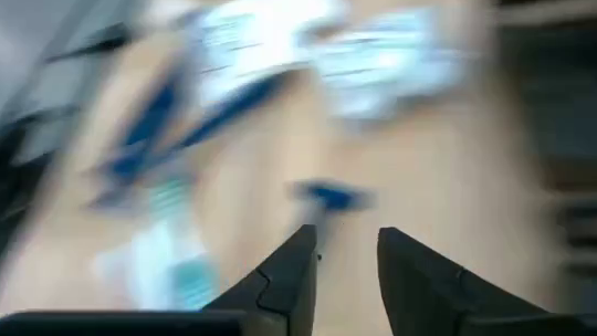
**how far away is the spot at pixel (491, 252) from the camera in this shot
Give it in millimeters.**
roughly 174 mm

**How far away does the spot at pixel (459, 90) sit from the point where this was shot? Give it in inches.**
roughly 9.3 in

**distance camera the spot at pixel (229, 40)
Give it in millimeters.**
roughly 283 mm

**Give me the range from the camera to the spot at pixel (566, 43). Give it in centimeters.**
roughly 23.4 cm

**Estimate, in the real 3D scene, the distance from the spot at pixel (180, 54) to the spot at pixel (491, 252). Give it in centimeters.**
roughly 30.6 cm

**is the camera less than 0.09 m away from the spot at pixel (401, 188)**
no

